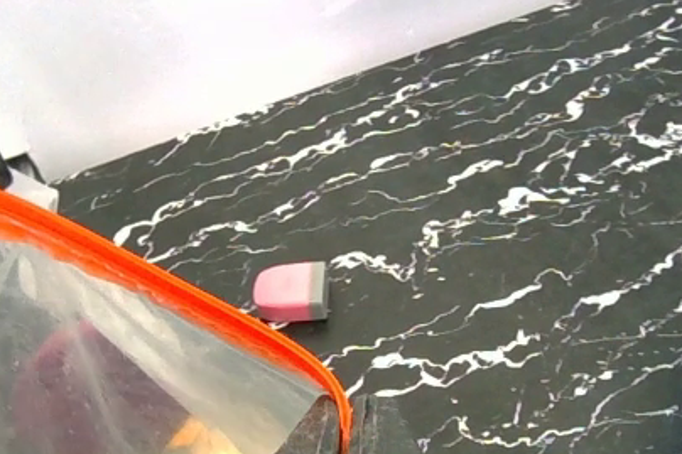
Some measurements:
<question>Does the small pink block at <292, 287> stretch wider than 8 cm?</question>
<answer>no</answer>
